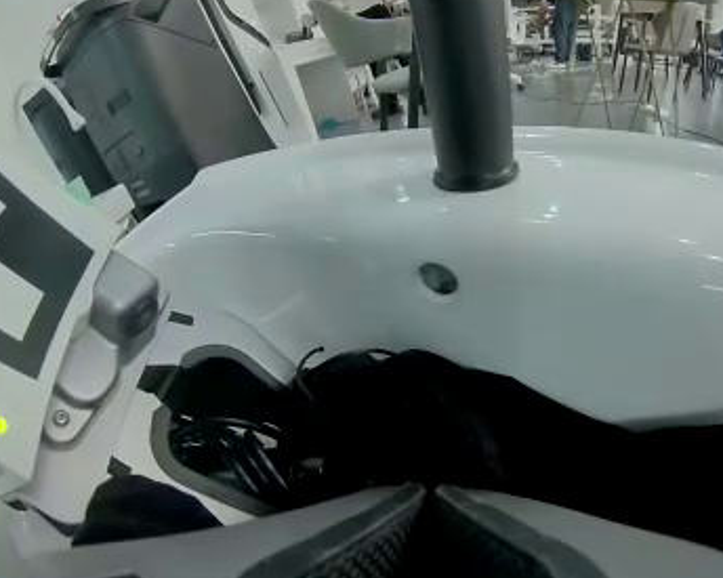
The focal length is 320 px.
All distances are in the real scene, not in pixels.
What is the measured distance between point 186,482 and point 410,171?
0.634 feet

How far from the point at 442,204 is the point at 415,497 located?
127 millimetres

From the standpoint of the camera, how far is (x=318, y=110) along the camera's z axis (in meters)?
2.665

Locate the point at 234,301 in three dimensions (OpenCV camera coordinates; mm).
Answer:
(-104, 9, 260)

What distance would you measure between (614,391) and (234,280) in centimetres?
25.9

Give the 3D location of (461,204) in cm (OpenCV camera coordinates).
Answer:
(4.6, -4.1, 14.4)

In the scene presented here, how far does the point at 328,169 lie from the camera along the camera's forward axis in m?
0.229

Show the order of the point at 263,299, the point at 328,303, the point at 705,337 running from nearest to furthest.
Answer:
the point at 705,337 → the point at 328,303 → the point at 263,299

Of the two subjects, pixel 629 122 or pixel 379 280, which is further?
pixel 629 122

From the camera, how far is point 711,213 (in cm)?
8.6

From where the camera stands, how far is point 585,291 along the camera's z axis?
105 mm

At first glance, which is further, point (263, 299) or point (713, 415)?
point (263, 299)

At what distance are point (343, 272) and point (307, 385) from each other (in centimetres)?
6.5

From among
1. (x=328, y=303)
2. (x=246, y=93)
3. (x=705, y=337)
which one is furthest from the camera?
(x=246, y=93)

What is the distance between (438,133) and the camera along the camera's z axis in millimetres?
144

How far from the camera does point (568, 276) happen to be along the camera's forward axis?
0.108m

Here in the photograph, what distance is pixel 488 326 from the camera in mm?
139

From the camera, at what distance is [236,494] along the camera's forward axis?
120mm

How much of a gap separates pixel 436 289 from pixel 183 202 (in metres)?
0.292

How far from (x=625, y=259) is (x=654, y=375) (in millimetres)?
55

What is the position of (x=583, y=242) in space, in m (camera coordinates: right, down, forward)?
(0.085, -0.020, 0.105)

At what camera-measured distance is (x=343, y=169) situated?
8.65 inches

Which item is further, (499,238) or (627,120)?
(627,120)
